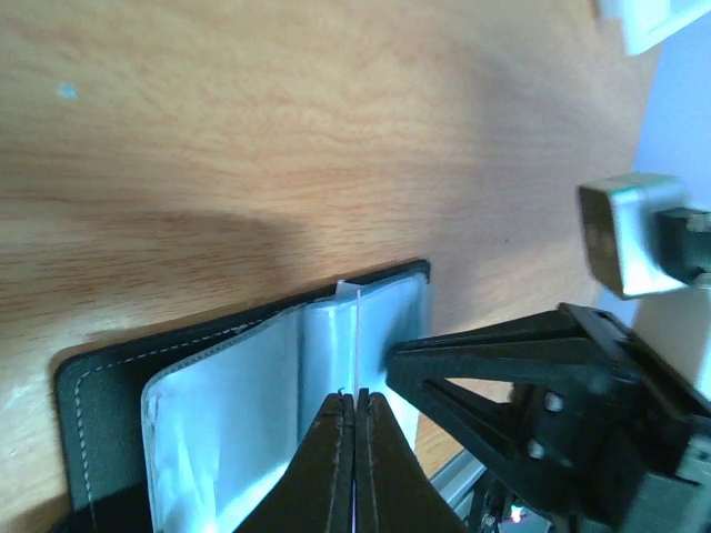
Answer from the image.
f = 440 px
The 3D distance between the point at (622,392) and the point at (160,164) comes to 16.1 cm.
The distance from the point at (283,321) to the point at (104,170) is 7.0 cm.
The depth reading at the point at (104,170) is 9.7 cm.
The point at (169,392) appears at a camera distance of 10.8 cm.
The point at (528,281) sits 34.3 cm from the camera.
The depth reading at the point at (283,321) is 14.4 cm.
